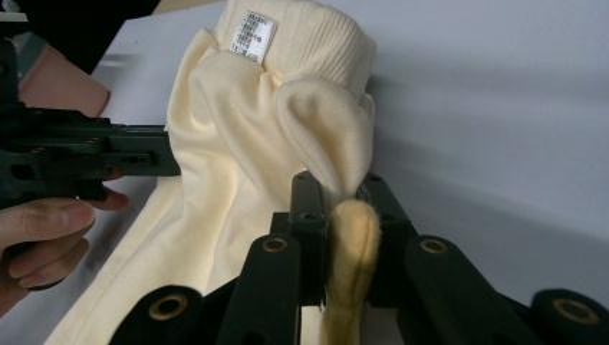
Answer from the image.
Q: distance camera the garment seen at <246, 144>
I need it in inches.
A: It's 4.2 in away.
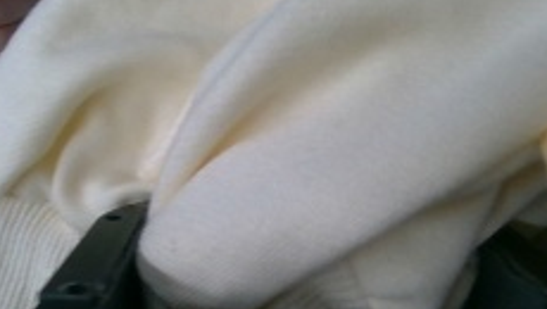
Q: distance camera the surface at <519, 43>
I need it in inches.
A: It's 2.8 in away.
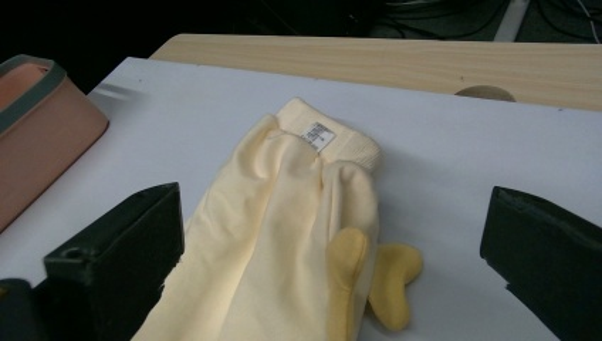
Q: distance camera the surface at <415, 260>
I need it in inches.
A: It's 6.9 in away.
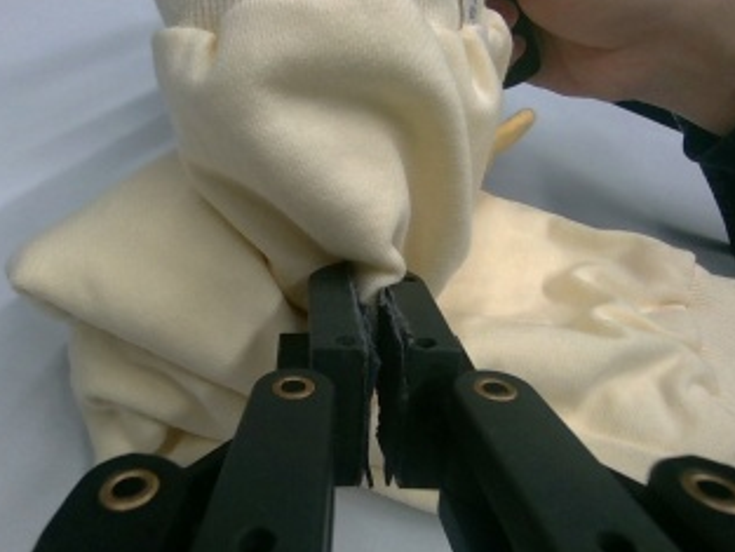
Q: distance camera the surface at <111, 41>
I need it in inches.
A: It's 10.1 in away.
